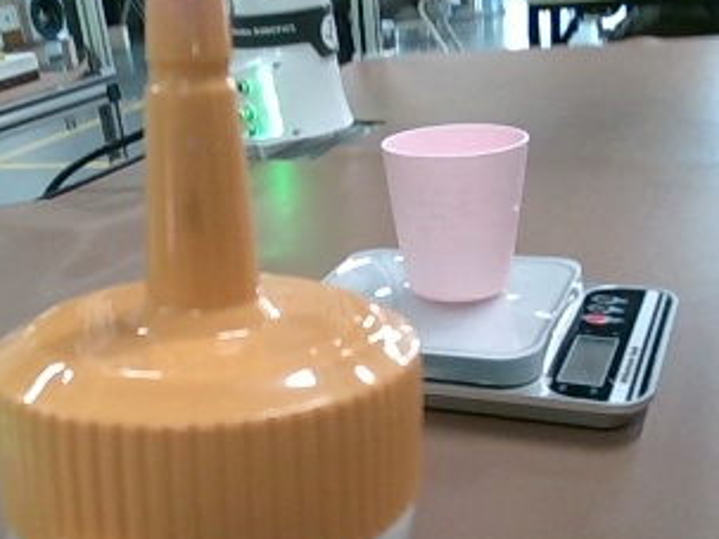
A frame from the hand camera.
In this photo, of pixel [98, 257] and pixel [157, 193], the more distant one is pixel [98, 257].
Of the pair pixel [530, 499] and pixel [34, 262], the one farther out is pixel [34, 262].
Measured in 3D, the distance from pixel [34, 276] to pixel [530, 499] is 18.9 inches.
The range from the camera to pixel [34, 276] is 28.5 inches.
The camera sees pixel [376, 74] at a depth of 61.0 inches.
